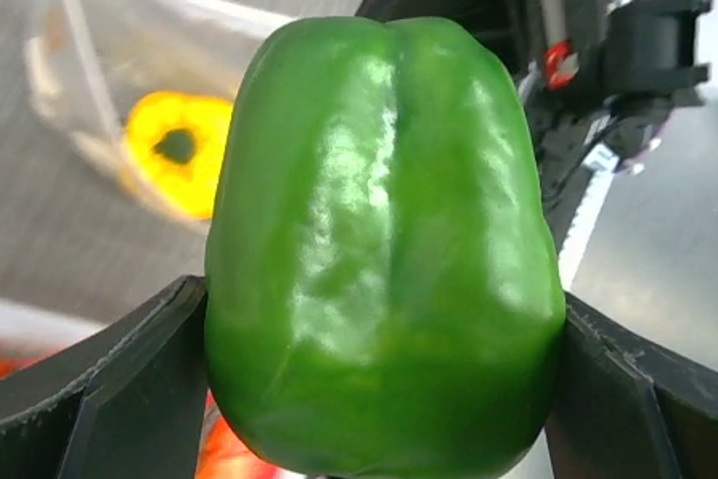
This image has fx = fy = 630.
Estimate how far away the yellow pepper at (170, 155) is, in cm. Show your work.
Real span ≈ 5.8 cm
Edge pixels: (163, 193), (183, 93)
Span in the image = √((183 − 163)² + (193 − 93)²) = 102 px
Depth = focal length × real span / span in the image = 630 × 5.8 / 102 = 35.8 cm
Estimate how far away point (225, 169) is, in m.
0.12
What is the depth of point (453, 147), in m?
0.11
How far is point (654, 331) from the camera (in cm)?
61.8
